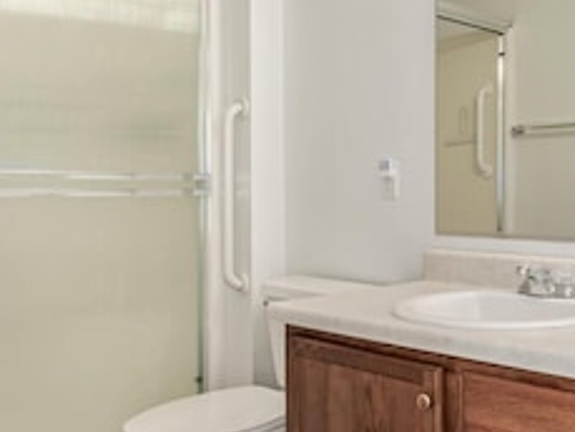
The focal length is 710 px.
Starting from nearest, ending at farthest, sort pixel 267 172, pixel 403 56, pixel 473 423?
1. pixel 473 423
2. pixel 403 56
3. pixel 267 172

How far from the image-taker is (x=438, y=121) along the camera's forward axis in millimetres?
2006

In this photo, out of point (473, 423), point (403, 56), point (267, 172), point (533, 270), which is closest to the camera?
point (473, 423)

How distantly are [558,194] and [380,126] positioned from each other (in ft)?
2.21

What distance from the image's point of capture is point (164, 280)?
8.78ft

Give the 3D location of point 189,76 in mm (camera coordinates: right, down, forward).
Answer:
(-326, -511, 2688)

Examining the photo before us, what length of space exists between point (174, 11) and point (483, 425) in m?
1.95

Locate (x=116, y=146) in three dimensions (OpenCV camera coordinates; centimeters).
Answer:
(-54, -24, 256)

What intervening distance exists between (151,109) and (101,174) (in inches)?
11.3

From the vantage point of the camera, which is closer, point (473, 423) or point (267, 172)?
point (473, 423)

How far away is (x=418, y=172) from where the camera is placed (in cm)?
208

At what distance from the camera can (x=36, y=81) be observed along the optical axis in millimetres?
2397

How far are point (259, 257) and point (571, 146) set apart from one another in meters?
1.24

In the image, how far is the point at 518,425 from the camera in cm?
118

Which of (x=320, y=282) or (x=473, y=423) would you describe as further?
(x=320, y=282)

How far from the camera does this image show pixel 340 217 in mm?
2382

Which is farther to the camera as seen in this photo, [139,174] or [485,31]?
[139,174]

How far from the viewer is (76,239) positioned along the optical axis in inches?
98.8

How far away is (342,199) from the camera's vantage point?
237 centimetres

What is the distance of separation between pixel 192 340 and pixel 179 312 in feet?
0.37

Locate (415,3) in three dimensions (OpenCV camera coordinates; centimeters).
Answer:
(39, -64, 207)

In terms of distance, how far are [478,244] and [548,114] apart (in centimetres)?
42

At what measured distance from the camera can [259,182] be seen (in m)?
2.57
